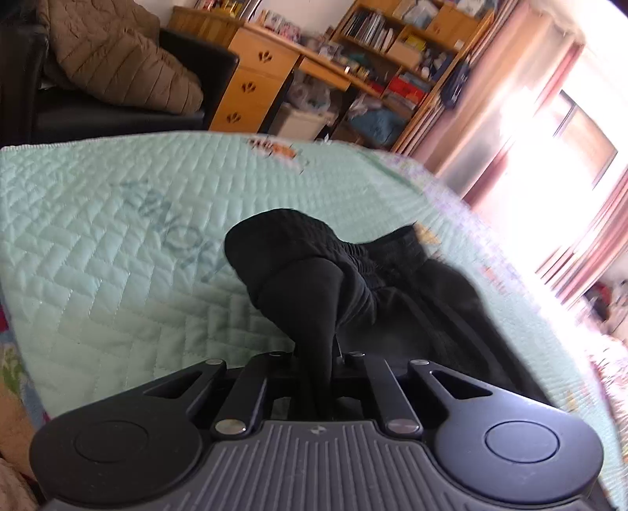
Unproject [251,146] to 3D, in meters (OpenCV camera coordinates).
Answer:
(-0.104, -0.196, 0.423)

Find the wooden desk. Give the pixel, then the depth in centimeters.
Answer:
(258, 82), 106.8 centimeters

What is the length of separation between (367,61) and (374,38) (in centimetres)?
21.0

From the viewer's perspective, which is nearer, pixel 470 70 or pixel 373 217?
pixel 373 217

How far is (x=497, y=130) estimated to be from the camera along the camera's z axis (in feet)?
5.819

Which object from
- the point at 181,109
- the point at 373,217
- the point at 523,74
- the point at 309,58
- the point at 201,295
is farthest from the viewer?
the point at 523,74

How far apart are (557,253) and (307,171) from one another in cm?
246.4

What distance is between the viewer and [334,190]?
46.4 centimetres

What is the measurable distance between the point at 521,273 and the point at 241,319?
1.351 m

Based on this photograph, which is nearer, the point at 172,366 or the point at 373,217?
the point at 172,366

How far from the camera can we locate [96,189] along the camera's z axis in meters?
0.190

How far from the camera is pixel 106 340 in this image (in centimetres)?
12.5

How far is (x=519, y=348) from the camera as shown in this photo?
46.9 centimetres

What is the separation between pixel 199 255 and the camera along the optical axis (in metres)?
0.211

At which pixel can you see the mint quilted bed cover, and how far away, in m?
(117, 235), 0.174 m

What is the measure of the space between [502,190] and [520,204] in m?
0.206

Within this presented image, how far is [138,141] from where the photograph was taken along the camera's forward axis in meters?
0.276

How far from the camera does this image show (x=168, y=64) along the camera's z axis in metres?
0.641

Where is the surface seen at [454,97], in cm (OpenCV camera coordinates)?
(102.5, -129.9, 173.8)

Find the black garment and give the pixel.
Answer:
[353,271]
